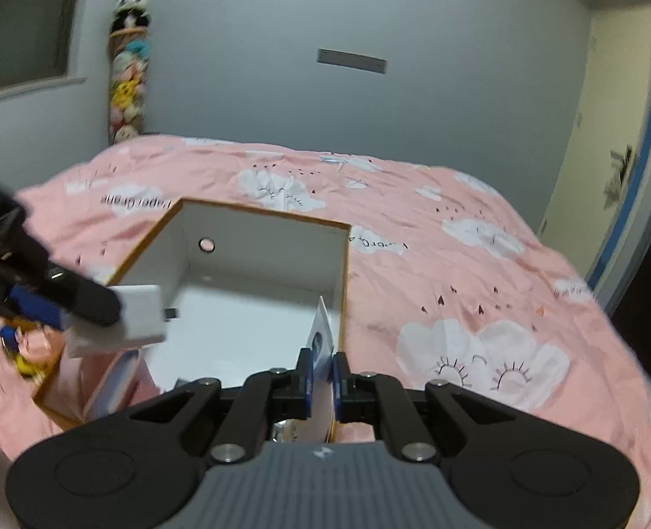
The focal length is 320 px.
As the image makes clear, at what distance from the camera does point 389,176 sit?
1.16 m

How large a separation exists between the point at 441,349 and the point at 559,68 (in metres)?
2.45

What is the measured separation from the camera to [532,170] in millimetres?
1994

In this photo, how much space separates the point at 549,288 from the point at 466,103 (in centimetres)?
169.4

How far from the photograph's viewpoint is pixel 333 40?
1712 mm

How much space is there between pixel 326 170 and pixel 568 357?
2.898ft

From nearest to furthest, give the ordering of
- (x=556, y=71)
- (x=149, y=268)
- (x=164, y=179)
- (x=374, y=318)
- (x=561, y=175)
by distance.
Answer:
(x=149, y=268) → (x=374, y=318) → (x=164, y=179) → (x=556, y=71) → (x=561, y=175)

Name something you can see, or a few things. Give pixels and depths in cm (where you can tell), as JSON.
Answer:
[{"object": "open box", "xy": [260, 232], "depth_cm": 40.5}, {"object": "pink quilt", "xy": [482, 267], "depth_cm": 64.6}, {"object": "thin sachet", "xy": [321, 336]}]

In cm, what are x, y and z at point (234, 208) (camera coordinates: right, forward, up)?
(-11.1, 38.6, 7.0)

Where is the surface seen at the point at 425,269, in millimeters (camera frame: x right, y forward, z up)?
(193, 611, -9)

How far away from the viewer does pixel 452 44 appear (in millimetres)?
1645

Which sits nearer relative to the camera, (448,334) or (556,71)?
(448,334)

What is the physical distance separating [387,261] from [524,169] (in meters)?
2.03

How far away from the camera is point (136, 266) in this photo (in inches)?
11.84

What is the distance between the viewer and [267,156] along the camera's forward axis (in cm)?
104.9

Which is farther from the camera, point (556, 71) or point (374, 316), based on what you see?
point (556, 71)

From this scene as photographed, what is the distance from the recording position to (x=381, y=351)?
1.236ft

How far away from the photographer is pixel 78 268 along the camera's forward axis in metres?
0.41
